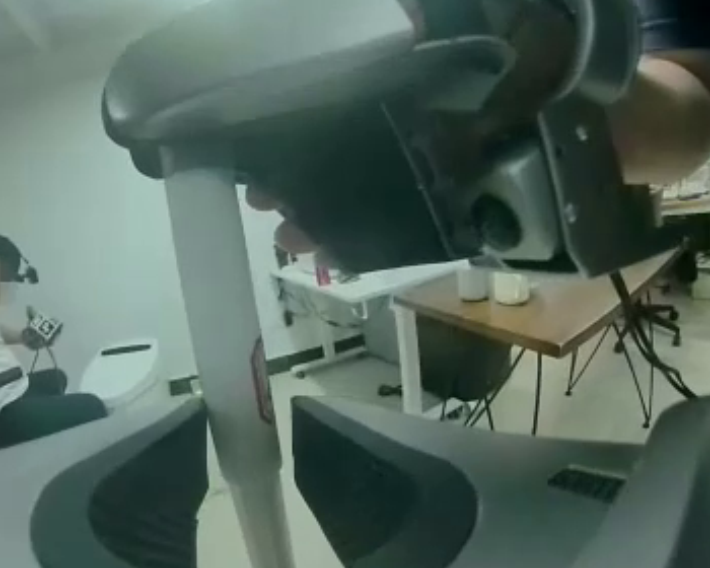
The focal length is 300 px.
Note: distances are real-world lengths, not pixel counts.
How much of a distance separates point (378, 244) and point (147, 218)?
6.668ft

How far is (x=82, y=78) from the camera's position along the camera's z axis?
1240 millimetres

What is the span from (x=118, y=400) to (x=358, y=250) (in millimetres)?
1422

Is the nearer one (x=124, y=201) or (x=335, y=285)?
(x=335, y=285)

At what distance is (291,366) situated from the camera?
2.197 meters

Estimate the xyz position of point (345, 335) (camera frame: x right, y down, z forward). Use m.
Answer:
(-0.061, 0.387, 2.341)

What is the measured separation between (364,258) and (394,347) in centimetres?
204.7

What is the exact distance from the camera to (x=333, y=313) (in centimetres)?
225.6

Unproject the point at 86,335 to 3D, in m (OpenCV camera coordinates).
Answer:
(-1.734, 0.423, 1.511)

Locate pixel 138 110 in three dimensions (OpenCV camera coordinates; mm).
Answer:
(-67, -57, 71)

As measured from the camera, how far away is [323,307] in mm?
2215

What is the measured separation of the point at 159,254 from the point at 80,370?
40.53 inches

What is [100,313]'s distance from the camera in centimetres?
154.2

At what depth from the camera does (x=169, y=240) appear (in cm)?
170.8

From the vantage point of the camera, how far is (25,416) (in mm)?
587

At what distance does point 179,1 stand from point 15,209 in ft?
6.612

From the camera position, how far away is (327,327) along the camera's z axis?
7.255 ft

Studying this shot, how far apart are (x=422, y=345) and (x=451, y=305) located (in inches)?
34.60

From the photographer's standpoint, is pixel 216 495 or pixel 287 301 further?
pixel 287 301

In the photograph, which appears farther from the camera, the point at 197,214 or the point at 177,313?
the point at 177,313

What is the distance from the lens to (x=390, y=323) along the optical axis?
2.099m
